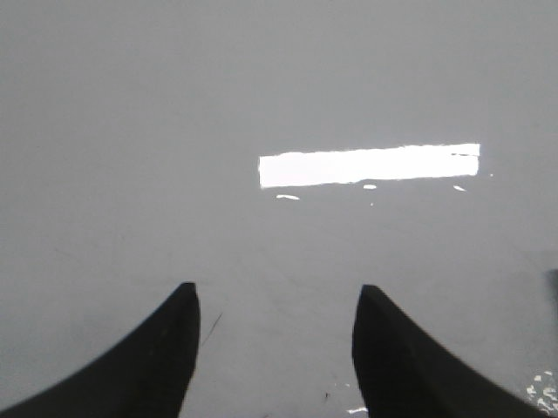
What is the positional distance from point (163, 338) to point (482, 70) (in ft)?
0.966

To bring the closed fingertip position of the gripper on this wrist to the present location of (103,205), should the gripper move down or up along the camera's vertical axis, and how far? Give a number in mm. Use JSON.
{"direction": "up", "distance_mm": 25}

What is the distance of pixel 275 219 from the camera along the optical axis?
0.822ft

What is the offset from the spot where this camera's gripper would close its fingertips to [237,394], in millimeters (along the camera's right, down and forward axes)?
(-21, 69, 101)

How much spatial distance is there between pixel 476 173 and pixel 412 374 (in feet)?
0.735

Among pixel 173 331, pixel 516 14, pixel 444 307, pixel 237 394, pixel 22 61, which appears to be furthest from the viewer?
pixel 516 14

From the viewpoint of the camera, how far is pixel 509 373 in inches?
9.08

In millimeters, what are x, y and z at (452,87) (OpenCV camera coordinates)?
(117, -70, 293)

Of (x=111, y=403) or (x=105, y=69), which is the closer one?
(x=111, y=403)

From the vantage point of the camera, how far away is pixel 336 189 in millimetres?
260

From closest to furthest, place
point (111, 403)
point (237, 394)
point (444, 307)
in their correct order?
point (111, 403) < point (237, 394) < point (444, 307)

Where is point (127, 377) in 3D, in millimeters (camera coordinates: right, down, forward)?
(-25, 30, 70)

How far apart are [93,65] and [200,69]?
6.5cm

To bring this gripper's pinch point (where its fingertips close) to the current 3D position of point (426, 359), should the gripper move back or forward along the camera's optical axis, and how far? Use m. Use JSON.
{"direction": "back", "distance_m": 0.037}

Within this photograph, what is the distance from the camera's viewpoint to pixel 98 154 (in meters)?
0.252

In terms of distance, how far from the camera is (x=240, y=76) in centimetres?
27.8

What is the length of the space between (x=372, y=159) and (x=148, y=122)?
140mm

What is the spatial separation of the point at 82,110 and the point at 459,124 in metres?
0.237

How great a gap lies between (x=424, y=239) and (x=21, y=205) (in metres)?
0.228

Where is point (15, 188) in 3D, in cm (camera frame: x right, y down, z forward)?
(-14.6, -0.2, 24.1)

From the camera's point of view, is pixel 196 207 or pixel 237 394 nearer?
pixel 237 394

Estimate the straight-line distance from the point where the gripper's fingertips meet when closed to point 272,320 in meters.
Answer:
0.121

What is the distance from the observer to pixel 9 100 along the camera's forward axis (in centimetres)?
25.5

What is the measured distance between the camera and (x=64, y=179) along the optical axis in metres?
0.245

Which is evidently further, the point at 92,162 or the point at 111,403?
the point at 92,162

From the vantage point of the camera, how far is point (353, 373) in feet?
0.737

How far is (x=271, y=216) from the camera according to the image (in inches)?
9.88
